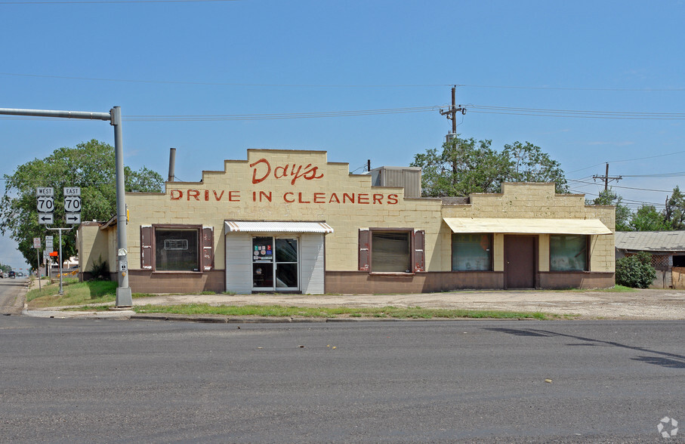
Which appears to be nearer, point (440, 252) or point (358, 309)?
point (358, 309)

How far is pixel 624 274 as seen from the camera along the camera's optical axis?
28406mm

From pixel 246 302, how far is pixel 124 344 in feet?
28.5

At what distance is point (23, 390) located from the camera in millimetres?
7469

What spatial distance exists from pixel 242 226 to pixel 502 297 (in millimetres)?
9416

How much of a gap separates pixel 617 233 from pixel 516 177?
7.44 m

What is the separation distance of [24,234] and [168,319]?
4985 cm

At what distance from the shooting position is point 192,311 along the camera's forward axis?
53.8 feet

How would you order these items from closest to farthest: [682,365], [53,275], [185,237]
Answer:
[682,365], [185,237], [53,275]

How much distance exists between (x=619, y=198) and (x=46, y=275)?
5836cm

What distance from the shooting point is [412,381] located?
320 inches

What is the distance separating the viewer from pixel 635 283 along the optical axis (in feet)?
92.7

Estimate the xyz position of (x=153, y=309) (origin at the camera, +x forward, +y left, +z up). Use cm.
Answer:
(1711, 505, -236)

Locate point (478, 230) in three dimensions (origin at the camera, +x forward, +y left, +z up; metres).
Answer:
(24.02, -5.11, -0.33)

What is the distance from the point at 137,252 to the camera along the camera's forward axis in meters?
22.5

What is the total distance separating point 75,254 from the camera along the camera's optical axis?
61.6m

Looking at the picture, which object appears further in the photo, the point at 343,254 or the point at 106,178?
the point at 106,178

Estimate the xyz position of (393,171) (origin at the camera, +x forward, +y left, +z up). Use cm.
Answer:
(2575, -204, 202)

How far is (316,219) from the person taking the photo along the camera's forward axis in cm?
2388

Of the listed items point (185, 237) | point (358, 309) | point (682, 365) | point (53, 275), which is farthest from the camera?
point (53, 275)

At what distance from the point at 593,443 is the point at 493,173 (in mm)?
38352

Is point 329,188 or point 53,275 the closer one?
point 329,188

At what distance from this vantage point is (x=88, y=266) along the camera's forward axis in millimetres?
29641
